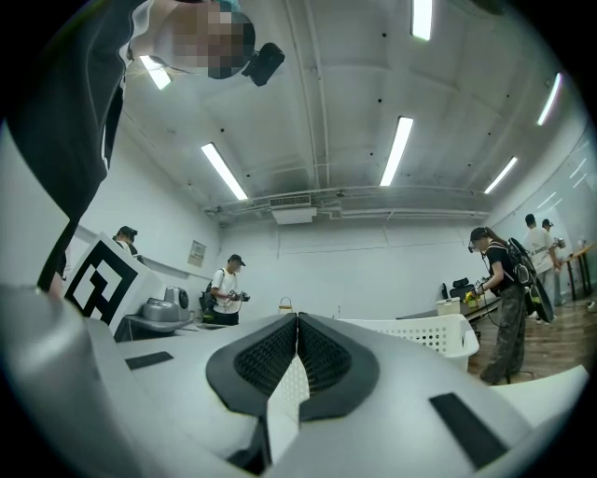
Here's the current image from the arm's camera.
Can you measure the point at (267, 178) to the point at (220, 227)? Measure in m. 2.049
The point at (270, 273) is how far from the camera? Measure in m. 3.134
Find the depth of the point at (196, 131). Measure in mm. 1654
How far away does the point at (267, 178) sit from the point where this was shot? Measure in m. 2.808
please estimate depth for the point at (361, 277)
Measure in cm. 277.5
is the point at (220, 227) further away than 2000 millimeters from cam Yes.
